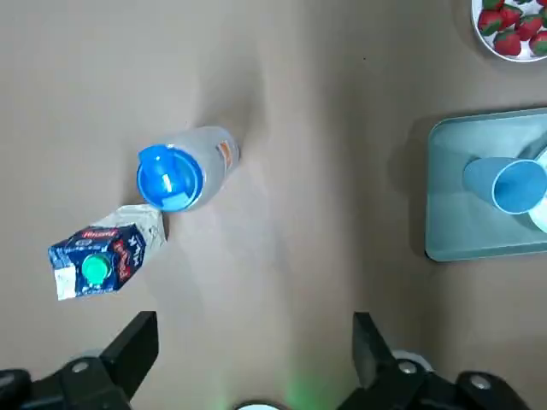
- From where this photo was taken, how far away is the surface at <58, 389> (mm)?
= 90
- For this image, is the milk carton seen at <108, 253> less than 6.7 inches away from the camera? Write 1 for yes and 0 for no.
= 0
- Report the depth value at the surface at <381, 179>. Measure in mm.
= 567
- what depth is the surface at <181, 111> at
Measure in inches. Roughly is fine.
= 21
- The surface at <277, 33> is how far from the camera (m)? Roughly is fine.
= 0.50
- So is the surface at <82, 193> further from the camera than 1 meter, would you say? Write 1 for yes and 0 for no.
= 0
